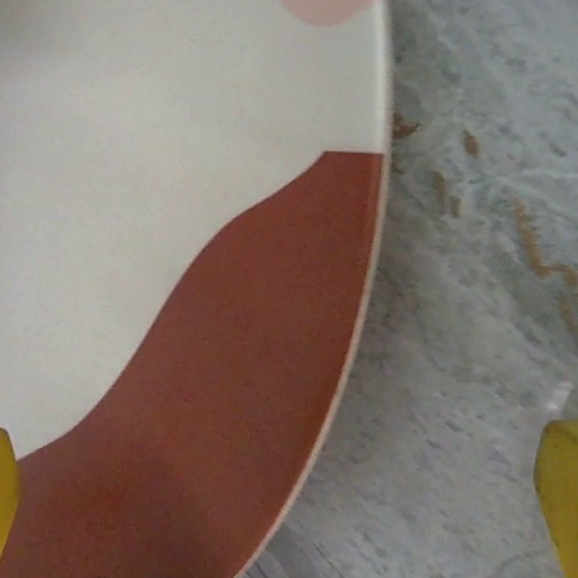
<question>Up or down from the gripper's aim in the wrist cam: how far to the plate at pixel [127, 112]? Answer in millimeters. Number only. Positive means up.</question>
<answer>35</answer>
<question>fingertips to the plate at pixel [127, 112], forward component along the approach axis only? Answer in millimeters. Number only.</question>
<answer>76</answer>
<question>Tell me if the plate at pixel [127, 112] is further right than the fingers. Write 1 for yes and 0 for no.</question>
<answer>0</answer>
